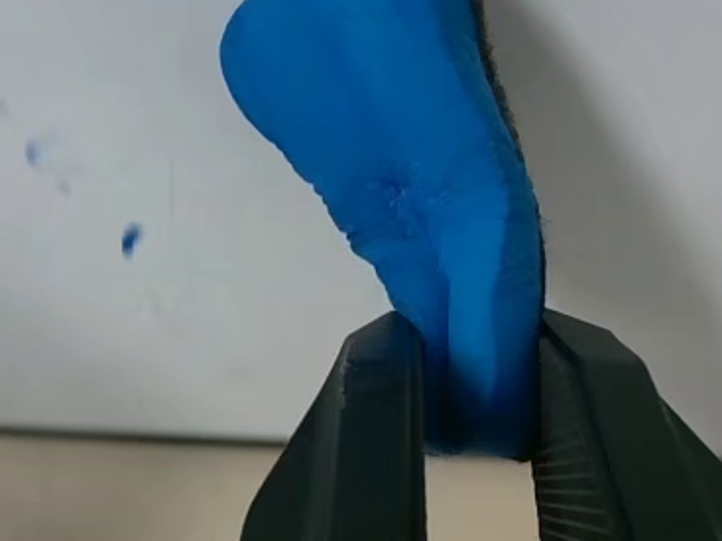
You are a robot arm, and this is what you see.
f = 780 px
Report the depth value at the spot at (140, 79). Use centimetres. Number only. 10.9
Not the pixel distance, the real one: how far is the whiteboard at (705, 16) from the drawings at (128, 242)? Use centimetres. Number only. 9.7
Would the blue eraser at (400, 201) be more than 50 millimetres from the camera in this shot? yes
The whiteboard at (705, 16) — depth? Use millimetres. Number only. 96
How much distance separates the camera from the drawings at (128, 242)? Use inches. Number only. 5.4
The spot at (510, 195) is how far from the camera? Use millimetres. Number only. 90
